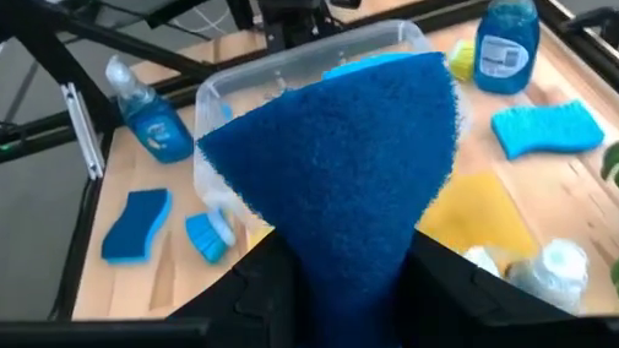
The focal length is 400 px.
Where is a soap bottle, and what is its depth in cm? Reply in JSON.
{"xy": [510, 30], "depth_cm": 46.3}
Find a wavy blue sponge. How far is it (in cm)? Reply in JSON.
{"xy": [332, 158], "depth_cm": 7.1}
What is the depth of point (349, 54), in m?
0.480
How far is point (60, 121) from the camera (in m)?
0.734
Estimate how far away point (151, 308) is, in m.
0.461
